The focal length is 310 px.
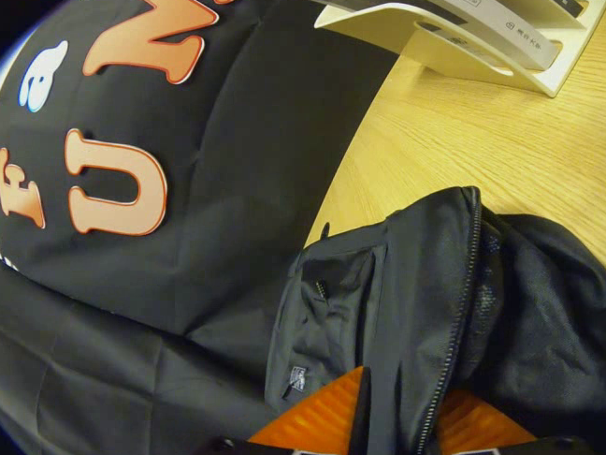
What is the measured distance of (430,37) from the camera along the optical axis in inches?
6.68

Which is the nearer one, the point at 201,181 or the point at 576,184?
the point at 576,184

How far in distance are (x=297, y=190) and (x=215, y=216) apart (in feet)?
0.72

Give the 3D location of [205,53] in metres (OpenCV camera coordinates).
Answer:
(-0.229, -0.399, 0.497)

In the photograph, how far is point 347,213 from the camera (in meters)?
0.55

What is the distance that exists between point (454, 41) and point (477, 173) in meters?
0.13

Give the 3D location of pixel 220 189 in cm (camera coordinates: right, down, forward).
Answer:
(-20.1, -10.3, 69.7)

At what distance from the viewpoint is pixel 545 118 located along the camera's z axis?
0.16m

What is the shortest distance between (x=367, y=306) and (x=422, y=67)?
0.44 metres

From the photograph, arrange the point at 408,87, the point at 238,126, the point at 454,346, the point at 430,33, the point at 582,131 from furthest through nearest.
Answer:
1. the point at 238,126
2. the point at 408,87
3. the point at 430,33
4. the point at 582,131
5. the point at 454,346

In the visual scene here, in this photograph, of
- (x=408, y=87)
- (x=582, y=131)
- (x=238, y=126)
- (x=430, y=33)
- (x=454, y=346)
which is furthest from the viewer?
(x=238, y=126)

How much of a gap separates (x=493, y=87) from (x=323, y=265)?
0.31 metres

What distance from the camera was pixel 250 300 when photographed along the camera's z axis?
36.08 inches

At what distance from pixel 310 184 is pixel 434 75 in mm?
425

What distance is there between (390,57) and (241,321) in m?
0.95

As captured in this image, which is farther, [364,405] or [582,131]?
[582,131]

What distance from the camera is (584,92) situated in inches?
4.72

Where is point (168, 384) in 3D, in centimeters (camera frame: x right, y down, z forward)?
(-47.4, 53.6, 77.7)

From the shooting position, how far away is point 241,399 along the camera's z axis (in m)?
0.74

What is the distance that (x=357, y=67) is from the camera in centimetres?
56.7

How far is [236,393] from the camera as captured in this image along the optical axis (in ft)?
2.47

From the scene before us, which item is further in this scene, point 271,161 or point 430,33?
point 271,161

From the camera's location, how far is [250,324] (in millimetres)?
942
